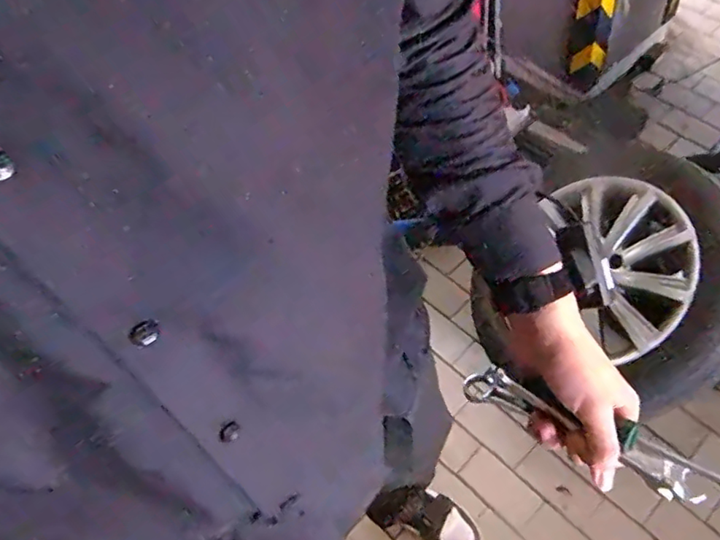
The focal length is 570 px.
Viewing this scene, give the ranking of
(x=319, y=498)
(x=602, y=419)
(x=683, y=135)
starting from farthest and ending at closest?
1. (x=683, y=135)
2. (x=319, y=498)
3. (x=602, y=419)

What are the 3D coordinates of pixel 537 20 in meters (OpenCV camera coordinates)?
(0.584, -0.799, 1.814)

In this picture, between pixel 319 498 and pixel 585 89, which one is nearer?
pixel 319 498

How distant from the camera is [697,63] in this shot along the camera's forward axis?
1.923 meters

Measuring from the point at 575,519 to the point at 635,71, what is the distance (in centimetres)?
147.8

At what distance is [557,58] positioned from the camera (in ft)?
6.012

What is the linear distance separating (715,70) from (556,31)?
62.2 cm

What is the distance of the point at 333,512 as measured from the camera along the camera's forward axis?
18.26 inches

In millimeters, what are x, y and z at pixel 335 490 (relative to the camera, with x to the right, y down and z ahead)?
(-17, 178, 459)

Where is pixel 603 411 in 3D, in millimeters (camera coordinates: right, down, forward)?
(181, 105, 397)

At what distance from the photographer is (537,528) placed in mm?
1281

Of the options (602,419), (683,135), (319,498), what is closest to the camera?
(602,419)

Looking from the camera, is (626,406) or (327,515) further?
(327,515)

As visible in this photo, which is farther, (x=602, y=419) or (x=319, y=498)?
(x=319, y=498)

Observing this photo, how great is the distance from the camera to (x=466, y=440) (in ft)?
4.604

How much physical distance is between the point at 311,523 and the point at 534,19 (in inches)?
71.30

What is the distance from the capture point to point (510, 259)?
42.6 cm

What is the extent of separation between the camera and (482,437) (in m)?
1.400

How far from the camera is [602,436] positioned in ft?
1.292

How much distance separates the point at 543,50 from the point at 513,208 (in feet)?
5.435

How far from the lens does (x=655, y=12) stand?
151.3cm

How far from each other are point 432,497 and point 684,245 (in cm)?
81.2

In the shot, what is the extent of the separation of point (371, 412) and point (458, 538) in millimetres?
941
